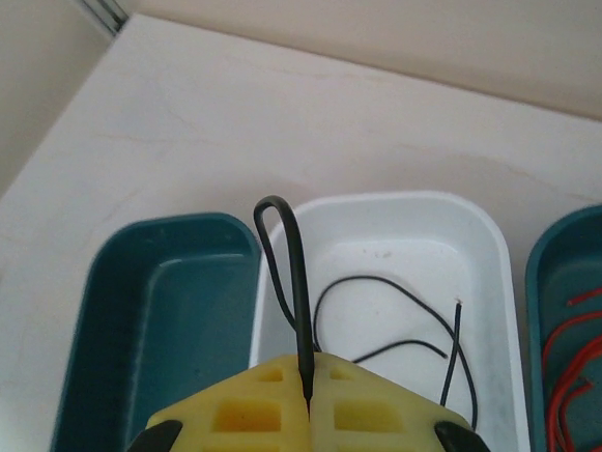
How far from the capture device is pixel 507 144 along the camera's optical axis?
0.34 metres

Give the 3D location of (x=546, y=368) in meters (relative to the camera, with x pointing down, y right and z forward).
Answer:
(0.095, 0.163, 0.267)

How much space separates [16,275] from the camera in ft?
1.55

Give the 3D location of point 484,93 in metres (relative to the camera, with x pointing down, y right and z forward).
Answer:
(-0.120, 0.167, 0.369)

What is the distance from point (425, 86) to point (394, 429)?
36.8cm

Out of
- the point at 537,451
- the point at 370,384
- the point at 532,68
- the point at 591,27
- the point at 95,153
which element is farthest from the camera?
the point at 95,153

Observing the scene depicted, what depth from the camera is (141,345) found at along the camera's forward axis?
0.38 metres

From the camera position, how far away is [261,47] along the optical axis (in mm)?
472

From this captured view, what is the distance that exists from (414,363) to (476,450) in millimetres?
257

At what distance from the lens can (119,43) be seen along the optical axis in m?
0.57

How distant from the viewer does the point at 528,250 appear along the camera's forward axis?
0.989 feet

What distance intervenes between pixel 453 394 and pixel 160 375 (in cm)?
24.7

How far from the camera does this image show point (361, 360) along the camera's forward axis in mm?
308

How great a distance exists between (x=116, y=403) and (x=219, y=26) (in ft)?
1.43

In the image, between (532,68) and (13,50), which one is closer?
(532,68)

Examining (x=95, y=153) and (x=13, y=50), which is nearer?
(x=95, y=153)

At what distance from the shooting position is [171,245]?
0.38 meters

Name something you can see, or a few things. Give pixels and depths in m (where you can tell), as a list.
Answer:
- white rectangular plastic tub (388, 225): 0.317 m
- thin black cable (292, 282)
